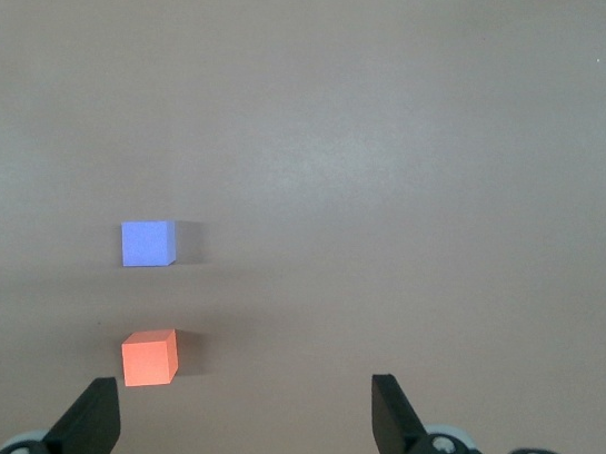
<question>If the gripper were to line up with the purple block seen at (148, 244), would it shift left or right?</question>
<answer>left</answer>
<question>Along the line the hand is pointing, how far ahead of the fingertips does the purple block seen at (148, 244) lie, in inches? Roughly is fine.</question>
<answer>16 inches</answer>
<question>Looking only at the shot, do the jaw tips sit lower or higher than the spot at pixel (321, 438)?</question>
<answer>higher</answer>
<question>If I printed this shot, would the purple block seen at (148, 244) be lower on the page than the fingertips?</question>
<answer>no</answer>
